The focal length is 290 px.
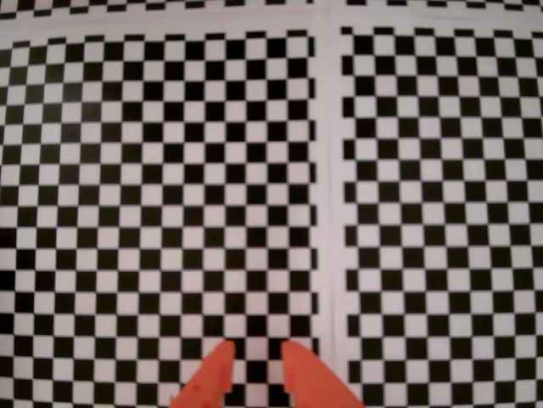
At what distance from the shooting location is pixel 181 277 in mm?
101

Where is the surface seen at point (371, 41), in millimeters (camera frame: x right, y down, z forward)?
(35, -58, 103)

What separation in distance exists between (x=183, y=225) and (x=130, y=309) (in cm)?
3.3

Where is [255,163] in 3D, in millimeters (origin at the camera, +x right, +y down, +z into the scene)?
(-5, -15, 102)

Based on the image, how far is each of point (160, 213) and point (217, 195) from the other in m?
0.020

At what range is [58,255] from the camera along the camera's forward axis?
0.330 feet

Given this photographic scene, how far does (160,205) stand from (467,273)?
4.23 inches

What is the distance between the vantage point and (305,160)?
102 millimetres

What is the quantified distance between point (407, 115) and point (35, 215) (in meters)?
0.133

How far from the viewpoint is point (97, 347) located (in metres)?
0.100

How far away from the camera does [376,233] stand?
101mm

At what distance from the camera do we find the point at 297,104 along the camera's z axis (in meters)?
0.103

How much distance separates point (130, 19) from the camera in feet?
0.337

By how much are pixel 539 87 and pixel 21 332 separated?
0.660ft

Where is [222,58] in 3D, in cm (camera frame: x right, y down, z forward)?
(-1.6, -5.2, 10.3)

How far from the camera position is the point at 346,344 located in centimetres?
10.0

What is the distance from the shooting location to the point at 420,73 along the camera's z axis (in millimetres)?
103

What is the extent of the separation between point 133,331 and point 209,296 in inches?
1.10
